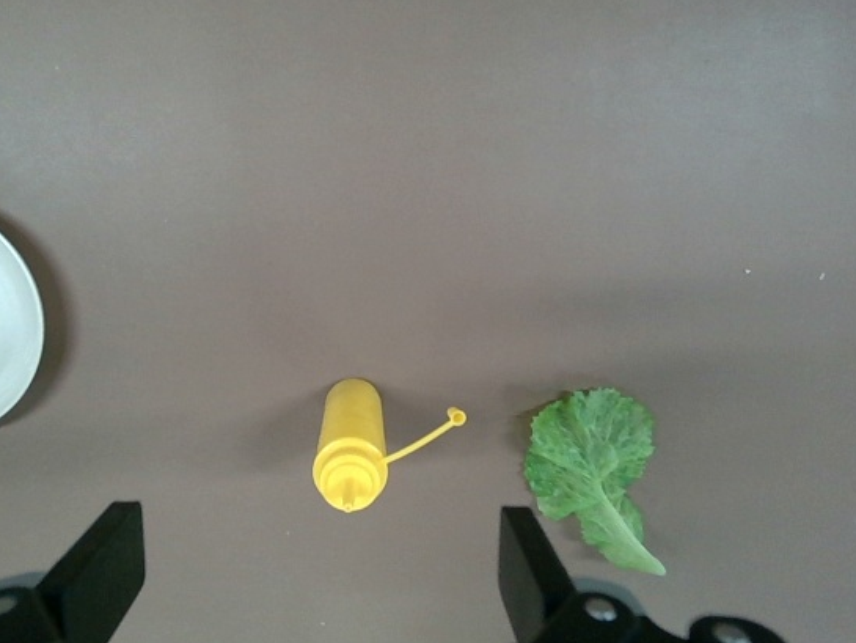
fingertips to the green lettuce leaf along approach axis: 34 centimeters
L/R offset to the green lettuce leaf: 20 centimeters to the right
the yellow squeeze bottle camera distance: 37 centimeters
